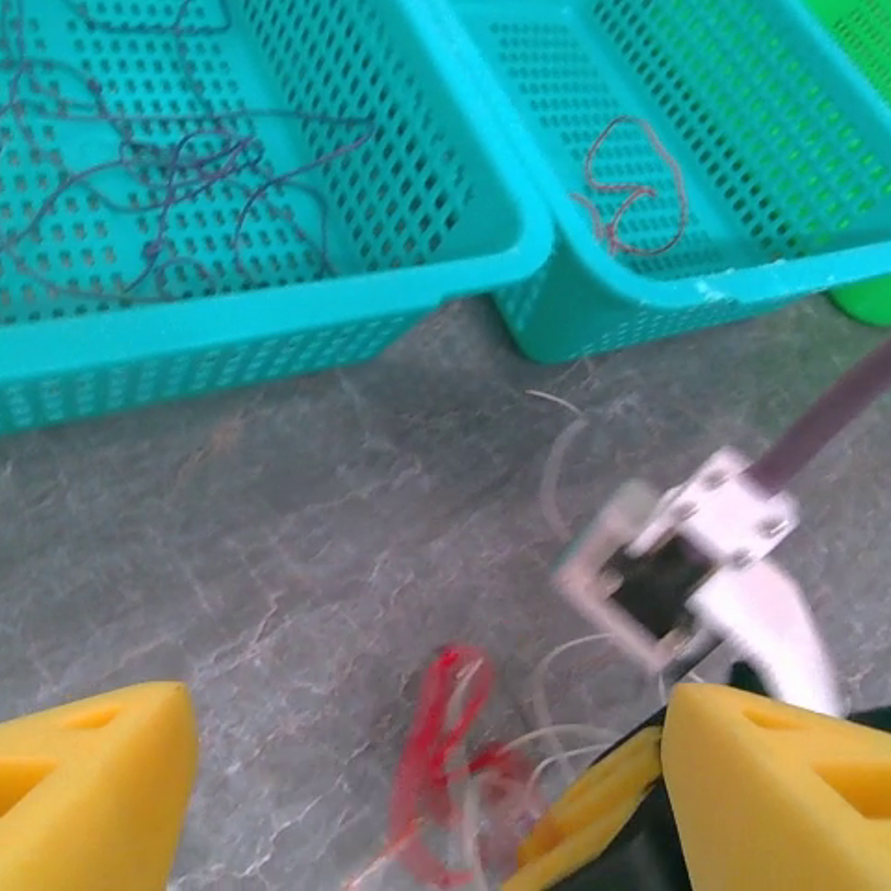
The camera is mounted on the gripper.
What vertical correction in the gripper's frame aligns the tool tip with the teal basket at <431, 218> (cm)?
up 2.5 cm
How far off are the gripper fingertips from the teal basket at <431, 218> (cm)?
approximately 25.2 cm
